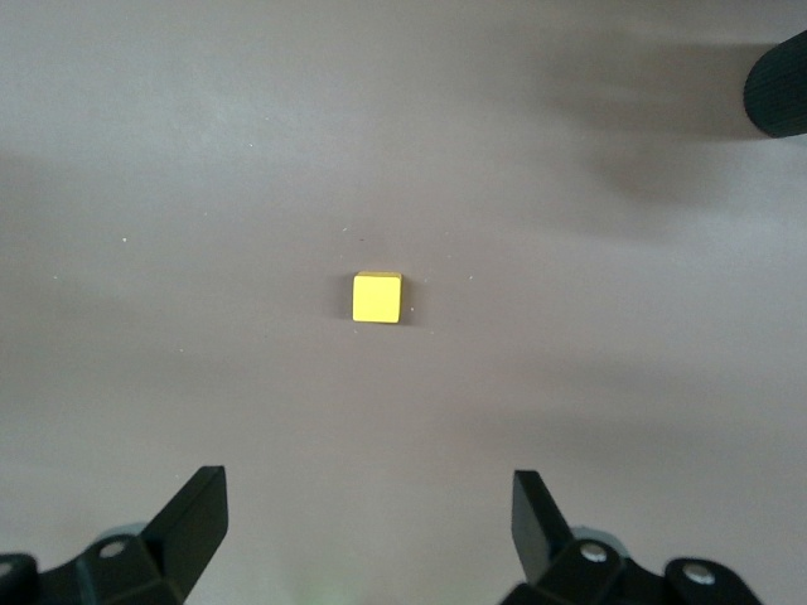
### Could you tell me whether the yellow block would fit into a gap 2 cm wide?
no

